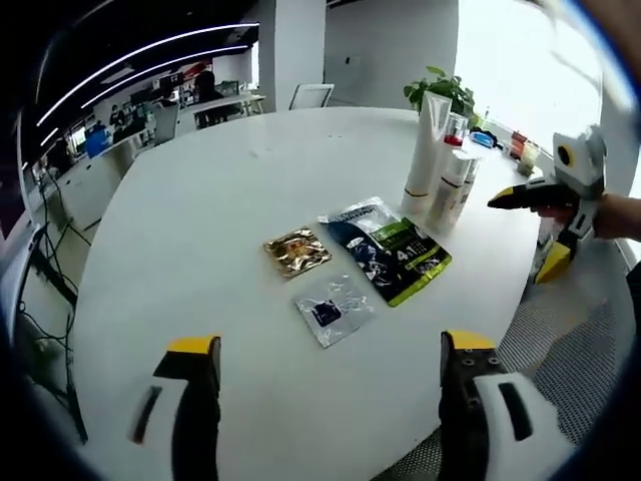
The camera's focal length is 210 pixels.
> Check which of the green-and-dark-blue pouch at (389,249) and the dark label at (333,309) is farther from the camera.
The green-and-dark-blue pouch.
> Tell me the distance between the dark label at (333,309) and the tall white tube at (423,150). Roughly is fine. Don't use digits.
Twenty-three centimetres.
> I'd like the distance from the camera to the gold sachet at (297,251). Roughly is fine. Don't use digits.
Twenty-five centimetres.
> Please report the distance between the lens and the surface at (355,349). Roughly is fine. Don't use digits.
Seventeen centimetres.
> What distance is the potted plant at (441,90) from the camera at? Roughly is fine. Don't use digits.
Sixty-seven centimetres.
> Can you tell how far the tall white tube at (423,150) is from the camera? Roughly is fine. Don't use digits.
Twenty-five centimetres.
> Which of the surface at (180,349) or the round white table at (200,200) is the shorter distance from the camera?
The surface at (180,349).
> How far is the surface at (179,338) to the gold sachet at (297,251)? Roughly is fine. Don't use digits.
Seventeen centimetres.
